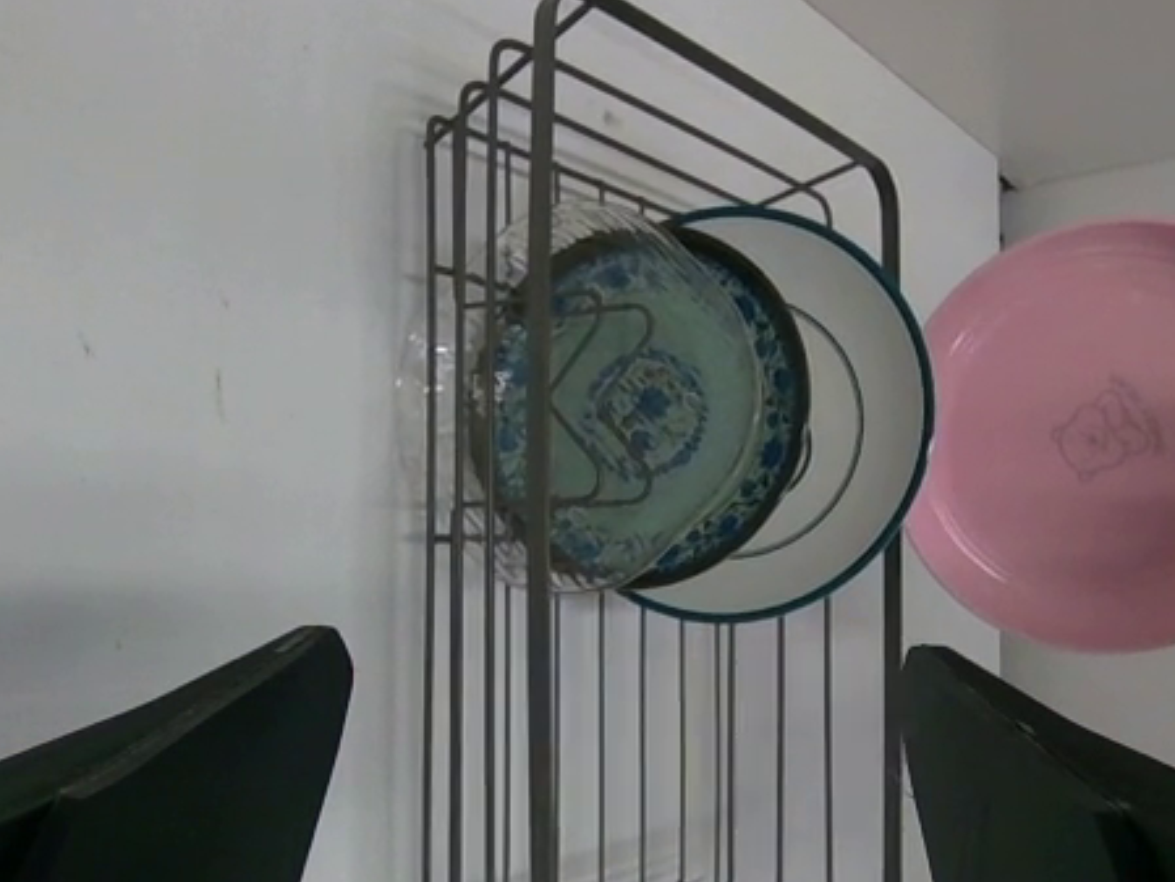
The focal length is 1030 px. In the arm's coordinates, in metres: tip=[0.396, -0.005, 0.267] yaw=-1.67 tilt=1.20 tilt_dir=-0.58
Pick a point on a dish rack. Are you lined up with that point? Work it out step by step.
Dish rack: pixel (663, 820)
Spot straight below the gripper: (2, 638)
Error right in the picture ≈ 0.324 m
Error up in the picture ≈ -0.096 m
Picture right, in the arm's axes = (cos(yaw), sin(yaw)) = (cos(-1.67), sin(-1.67)) = (-0.099, -0.995)
Picture up, in the arm's axes = (-sin(yaw), cos(yaw)) = (0.995, -0.099)
Move = error right × picture right + error up × picture up = 0.324 × (-0.099, -0.995) + (-0.096) × (0.995, -0.099) = (-0.128, -0.313) m
New position = tip + move = (0.396, -0.005) + (-0.128, -0.313) = (0.268, -0.318) m
Length of the move = √((-0.128)² + (-0.313)²) = 0.338 m
Lined up (within 0.02 m)? 0.338 ≥ 0.02, so no
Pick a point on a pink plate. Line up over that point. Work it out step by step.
Pink plate: pixel (1144, 391)
Spot straight below the gripper: (2, 638)
Error right in the picture ≈ 0.388 m
Error up in the picture ≈ 0.117 m
Picture right, in the arm's axes = (cos(yaw), sin(yaw)) = (cos(-1.67), sin(-1.67)) = (-0.099, -0.995)
Picture up, in the arm's axes = (-sin(yaw), cos(yaw)) = (0.995, -0.099)
Move = error right × picture right + error up × picture up = 0.388 × (-0.099, -0.995) + 0.117 × (0.995, -0.099) = (0.078, -0.398) m
New position = tip + move = (0.396, -0.005) + (0.078, -0.398) = (0.474, -0.403) m
Length of the move = √(0.078² + (-0.398)²) = 0.406 m
Lined up before the move (within 0.02 m)? 0.406 ≥ 0.02, so no
